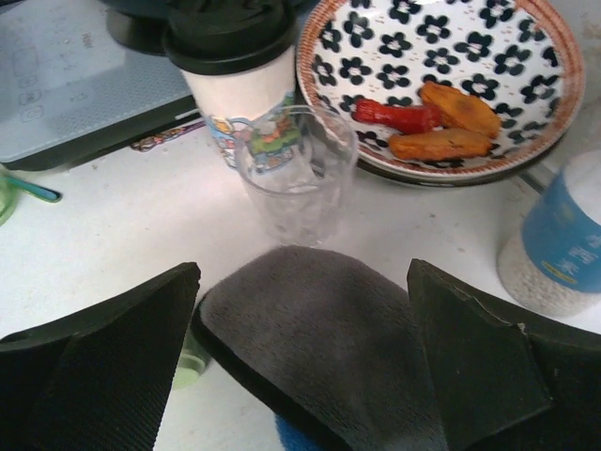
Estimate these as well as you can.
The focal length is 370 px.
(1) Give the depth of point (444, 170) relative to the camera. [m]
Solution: 0.246 metres
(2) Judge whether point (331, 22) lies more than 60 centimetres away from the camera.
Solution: No
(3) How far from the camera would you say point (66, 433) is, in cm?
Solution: 7.2 centimetres
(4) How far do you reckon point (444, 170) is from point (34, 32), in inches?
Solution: 16.9 inches
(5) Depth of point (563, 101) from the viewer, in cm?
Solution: 26.1 centimetres
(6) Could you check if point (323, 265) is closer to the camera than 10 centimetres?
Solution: No
